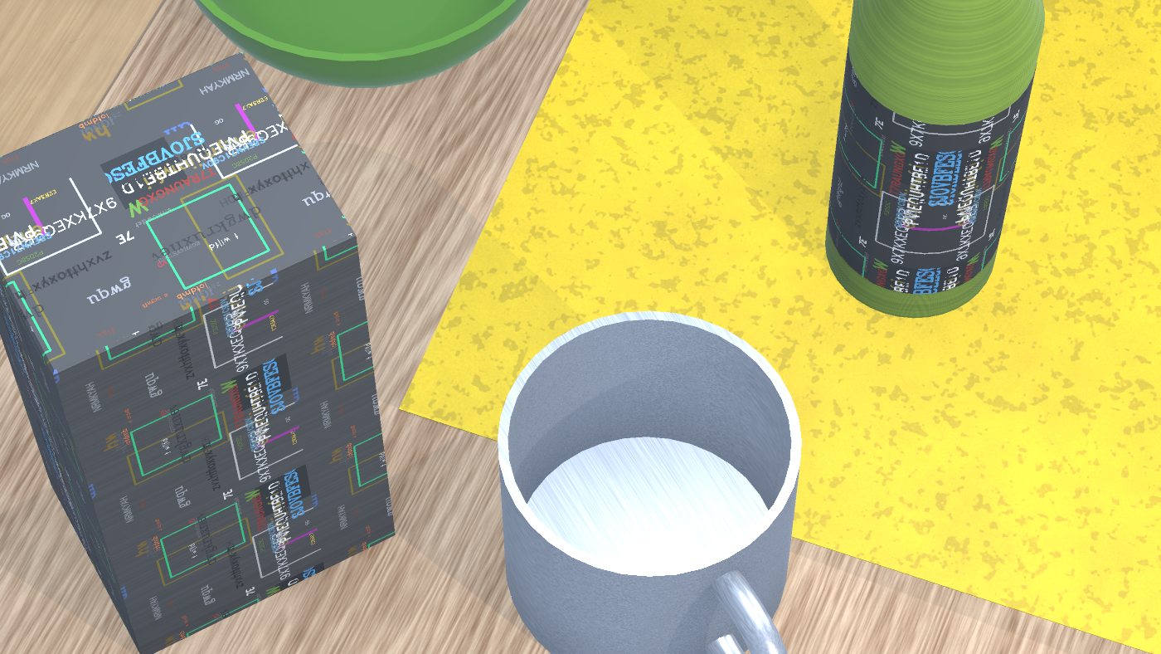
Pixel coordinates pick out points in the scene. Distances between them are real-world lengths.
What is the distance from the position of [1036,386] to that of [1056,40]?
14.3 cm

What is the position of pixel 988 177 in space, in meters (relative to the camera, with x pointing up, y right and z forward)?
(0.047, 0.127, 0.902)

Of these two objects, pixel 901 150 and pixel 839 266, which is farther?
pixel 839 266

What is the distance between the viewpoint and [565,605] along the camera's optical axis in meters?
0.863

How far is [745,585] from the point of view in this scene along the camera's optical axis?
32.98 inches

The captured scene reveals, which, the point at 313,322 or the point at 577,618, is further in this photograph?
the point at 577,618

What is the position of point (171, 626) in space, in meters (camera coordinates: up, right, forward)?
(-0.092, -0.126, 0.892)

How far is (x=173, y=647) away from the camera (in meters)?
0.902

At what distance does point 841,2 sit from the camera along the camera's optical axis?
3.389ft

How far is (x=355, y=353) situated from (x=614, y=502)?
135 mm

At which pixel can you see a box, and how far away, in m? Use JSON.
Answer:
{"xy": [192, 351], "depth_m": 0.778}

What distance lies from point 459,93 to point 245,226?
24.8 centimetres

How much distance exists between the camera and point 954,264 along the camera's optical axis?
0.939 m

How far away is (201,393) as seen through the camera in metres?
0.797

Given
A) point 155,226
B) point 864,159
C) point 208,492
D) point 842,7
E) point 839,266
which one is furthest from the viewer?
point 842,7

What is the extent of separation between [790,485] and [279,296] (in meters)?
0.165

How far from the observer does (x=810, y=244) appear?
979 mm

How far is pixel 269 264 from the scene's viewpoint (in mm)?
770
